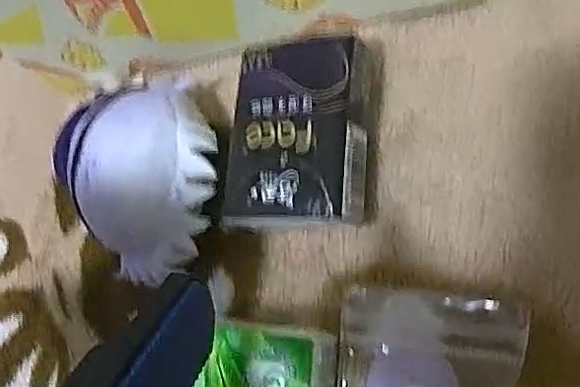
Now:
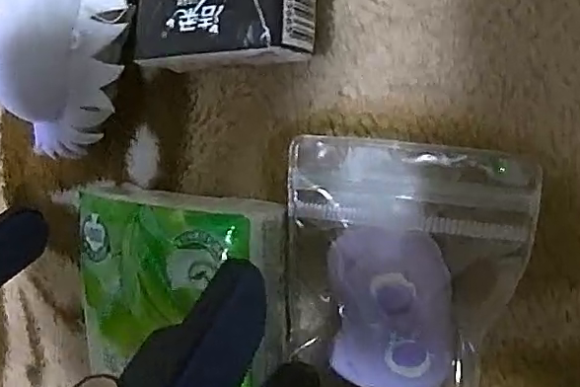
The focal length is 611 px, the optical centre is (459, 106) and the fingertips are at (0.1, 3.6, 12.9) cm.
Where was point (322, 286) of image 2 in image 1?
out of view
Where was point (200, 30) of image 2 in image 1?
[278, 201]
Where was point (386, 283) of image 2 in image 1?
out of view
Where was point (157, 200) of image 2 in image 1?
[236, 325]
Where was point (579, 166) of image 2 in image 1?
[558, 309]
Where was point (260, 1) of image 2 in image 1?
[325, 183]
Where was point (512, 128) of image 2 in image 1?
[509, 282]
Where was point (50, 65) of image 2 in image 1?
[149, 213]
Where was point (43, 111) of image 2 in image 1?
[138, 248]
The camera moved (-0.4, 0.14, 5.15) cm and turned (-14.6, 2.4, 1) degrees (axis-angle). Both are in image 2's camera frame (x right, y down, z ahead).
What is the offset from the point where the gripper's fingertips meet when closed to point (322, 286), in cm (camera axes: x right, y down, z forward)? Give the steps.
Same point in image 1: out of view, so can't triangulate
Estimated depth ≈ 13.7 cm
Right of the camera ≈ -3.2 cm
Down from the camera ≈ 4.2 cm
Offset = (right, down, depth) − fingertips = (-3.2, 4.2, 13.7) − (0.1, 3.6, 12.9) = (-3.3, 0.6, 0.8) cm
Would the fingertips close on that exact spot? maybe
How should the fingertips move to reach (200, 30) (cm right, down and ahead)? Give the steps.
Same point in image 1: (278, 201)
Lens distortion: too large to triangulate
Estimated depth ≈ 13.6 cm
Right of the camera ≈ -6.2 cm
Down from the camera ≈ -1.8 cm
Offset = (right, down, depth) − fingertips = (-6.2, -1.8, 13.6) − (0.1, 3.6, 12.9) = (-6.3, -5.4, 0.7) cm
Would the fingertips close on that exact spot? no
